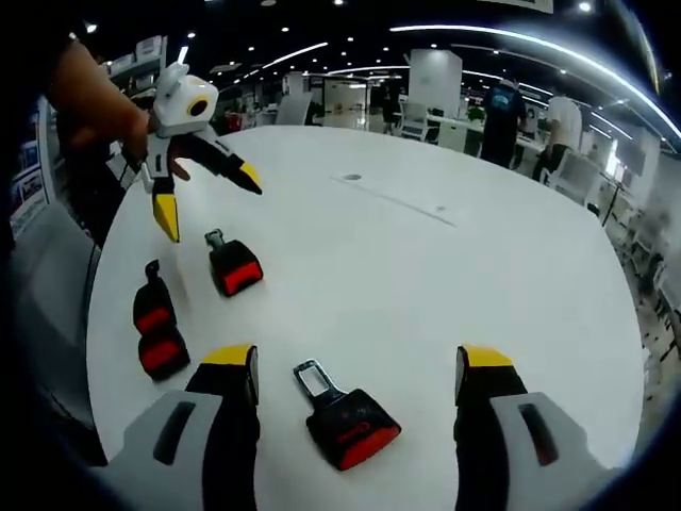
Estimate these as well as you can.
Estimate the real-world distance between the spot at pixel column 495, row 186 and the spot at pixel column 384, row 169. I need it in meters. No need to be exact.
0.37 meters
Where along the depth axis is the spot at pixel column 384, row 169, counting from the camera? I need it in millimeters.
611 millimeters
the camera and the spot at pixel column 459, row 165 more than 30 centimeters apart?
yes
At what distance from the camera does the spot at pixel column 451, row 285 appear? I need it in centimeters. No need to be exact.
26 centimeters
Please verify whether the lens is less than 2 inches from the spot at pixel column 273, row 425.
no
